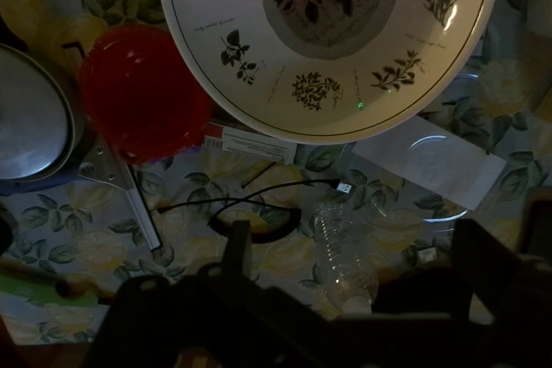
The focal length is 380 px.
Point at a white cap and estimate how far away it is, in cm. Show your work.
Location: (357, 305)
Opposite edges: (343, 304), (370, 305)
Span in the image = √((370 − 343)² + (305 − 304)²) = 27 px
True span ≈ 2.6 cm
Depth = focal length × true span / span in the image = 380 × 2.6 / 27 = 36.6 cm
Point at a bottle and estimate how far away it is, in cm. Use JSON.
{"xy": [345, 266], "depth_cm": 40.9}
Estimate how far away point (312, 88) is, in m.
0.454
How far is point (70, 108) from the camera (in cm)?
42.9
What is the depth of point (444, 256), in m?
0.571
